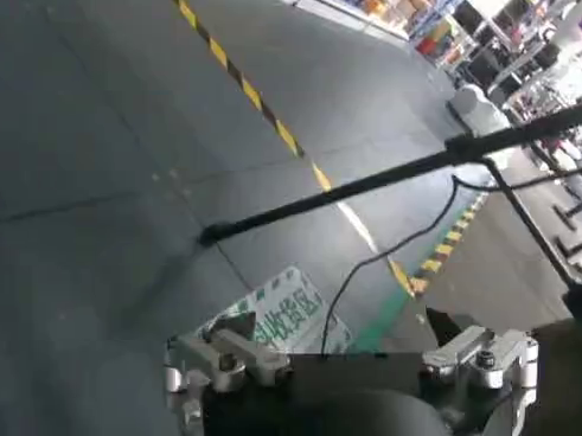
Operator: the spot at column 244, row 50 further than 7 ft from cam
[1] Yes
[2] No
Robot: [2] No
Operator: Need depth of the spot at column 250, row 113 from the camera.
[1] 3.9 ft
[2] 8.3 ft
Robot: [1] 3.9 ft
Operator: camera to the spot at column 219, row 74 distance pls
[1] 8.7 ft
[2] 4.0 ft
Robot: [2] 4.0 ft
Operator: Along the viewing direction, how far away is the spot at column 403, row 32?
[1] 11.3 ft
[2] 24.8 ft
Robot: [1] 11.3 ft
